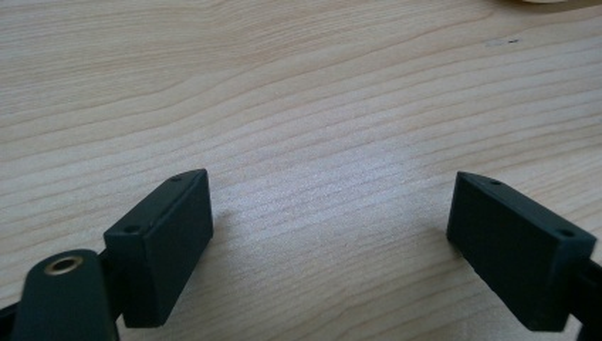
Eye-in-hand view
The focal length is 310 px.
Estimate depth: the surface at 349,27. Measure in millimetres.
153 millimetres
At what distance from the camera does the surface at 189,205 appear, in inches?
3.1 inches
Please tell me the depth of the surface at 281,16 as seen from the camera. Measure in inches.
6.2 inches
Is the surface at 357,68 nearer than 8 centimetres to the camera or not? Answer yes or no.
no
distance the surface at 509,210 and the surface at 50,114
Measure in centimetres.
16.6 centimetres
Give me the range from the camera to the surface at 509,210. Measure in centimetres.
6.9 centimetres
